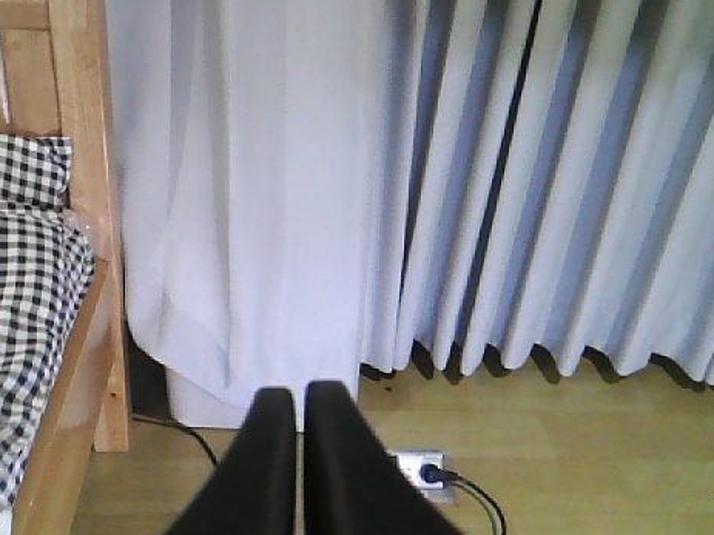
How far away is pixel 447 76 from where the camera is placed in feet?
4.13

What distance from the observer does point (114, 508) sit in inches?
48.95

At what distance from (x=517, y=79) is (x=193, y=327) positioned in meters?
0.68

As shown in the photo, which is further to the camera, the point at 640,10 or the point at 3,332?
the point at 640,10

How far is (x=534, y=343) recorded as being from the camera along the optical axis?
1.62 metres

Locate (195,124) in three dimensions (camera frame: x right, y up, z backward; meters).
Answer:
(-0.246, 0.219, -1.145)

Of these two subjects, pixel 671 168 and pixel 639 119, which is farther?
pixel 671 168

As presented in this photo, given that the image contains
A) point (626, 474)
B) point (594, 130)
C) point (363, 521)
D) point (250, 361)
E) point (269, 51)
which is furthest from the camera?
point (626, 474)

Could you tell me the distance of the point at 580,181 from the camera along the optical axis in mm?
1416

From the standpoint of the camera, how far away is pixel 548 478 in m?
1.42

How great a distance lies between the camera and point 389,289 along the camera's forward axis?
1.45m

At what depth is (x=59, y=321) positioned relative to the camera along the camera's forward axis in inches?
33.76

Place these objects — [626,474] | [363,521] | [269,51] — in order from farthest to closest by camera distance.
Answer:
1. [626,474]
2. [269,51]
3. [363,521]

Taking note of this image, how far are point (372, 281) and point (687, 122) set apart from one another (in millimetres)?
627

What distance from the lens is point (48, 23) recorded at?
37.65 inches

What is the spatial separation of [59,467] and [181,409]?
0.53 meters

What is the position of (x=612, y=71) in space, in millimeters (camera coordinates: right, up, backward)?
(424, 327, -1309)

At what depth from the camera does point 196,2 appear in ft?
3.54

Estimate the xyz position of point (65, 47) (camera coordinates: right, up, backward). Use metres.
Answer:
(-0.380, 0.289, -0.970)

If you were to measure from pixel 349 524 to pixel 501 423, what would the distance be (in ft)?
4.94

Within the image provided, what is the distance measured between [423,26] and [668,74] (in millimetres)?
425

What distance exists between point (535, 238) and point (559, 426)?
0.38m

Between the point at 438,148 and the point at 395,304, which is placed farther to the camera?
the point at 395,304
